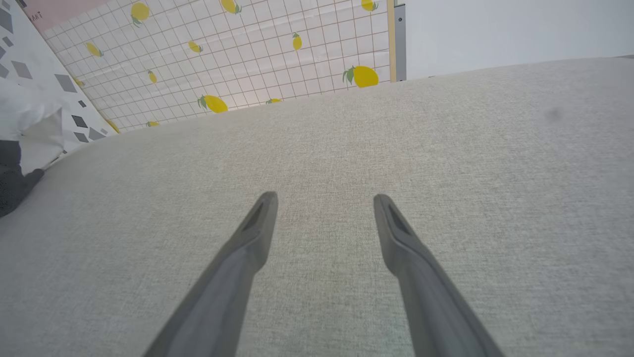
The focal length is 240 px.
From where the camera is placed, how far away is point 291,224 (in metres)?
0.183

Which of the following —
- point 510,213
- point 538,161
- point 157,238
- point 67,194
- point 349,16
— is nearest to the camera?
point 510,213

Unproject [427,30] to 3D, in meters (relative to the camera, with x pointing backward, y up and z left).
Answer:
(-0.881, 0.530, -0.397)

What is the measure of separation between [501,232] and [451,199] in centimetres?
3.4

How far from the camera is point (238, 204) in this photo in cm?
21.1

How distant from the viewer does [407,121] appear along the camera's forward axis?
0.255 m

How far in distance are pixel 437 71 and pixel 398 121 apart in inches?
34.14

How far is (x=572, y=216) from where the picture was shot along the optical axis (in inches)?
5.60

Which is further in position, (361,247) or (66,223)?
(66,223)

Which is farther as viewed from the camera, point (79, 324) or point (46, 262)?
point (46, 262)

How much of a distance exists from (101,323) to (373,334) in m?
0.182

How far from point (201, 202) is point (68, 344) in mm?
130

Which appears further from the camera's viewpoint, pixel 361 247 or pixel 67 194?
pixel 67 194

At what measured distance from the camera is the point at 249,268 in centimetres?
7.5

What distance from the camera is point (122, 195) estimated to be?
10.41 inches

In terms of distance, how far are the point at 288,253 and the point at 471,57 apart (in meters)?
1.093

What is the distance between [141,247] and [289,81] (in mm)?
787

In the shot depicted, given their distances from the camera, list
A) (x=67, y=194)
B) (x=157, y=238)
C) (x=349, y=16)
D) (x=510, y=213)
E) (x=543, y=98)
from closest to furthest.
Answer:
1. (x=510, y=213)
2. (x=157, y=238)
3. (x=543, y=98)
4. (x=67, y=194)
5. (x=349, y=16)

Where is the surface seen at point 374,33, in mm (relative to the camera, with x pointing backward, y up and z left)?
(-749, 441, -172)

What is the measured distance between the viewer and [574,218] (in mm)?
142

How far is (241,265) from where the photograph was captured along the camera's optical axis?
7.2 cm

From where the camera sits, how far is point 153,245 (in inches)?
7.81

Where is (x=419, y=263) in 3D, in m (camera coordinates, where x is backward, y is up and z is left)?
(-0.074, -0.026, -0.031)
